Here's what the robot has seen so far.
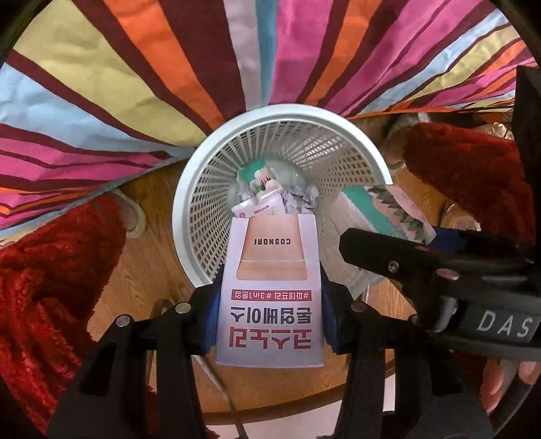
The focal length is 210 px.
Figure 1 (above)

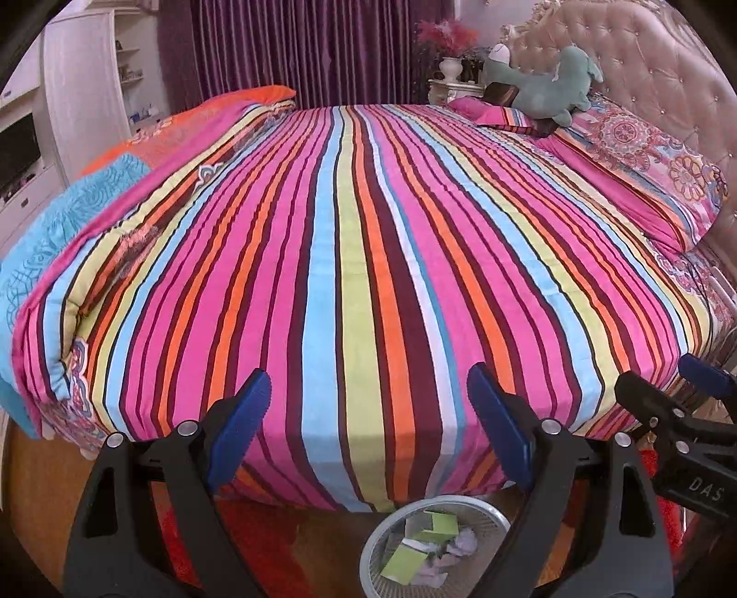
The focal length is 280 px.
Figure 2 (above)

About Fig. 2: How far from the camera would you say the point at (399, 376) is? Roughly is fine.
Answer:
The estimated depth of the point at (399, 376) from the camera is 239mm.
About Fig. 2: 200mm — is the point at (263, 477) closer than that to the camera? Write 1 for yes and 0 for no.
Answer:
0
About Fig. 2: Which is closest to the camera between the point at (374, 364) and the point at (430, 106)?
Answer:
Of the point at (374, 364) and the point at (430, 106), nearest the camera position is the point at (374, 364).
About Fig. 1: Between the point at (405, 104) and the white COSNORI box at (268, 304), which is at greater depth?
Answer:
For the point at (405, 104) versus the white COSNORI box at (268, 304), the deeper object is the point at (405, 104).
